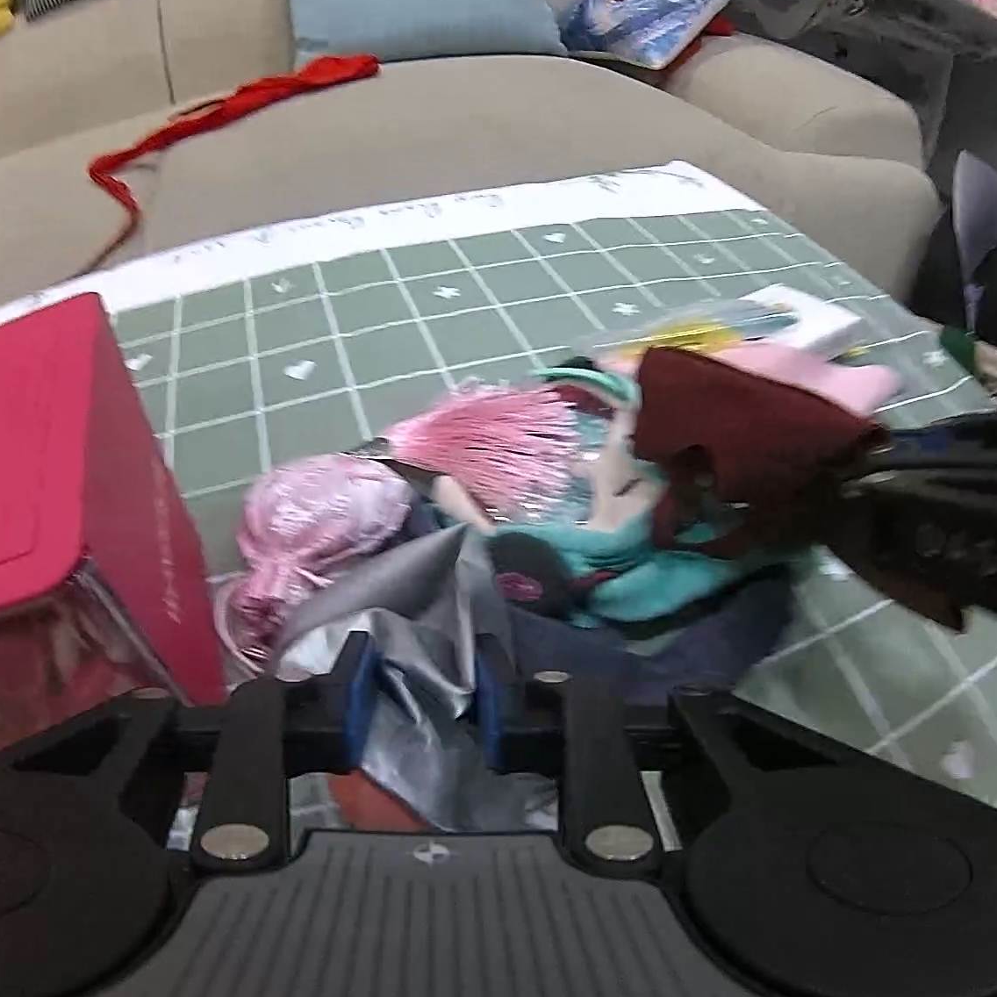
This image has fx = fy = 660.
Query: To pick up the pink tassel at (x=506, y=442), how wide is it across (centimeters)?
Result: About 7.3 centimeters across.
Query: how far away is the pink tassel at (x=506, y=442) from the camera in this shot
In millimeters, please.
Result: 240 millimeters, roughly.
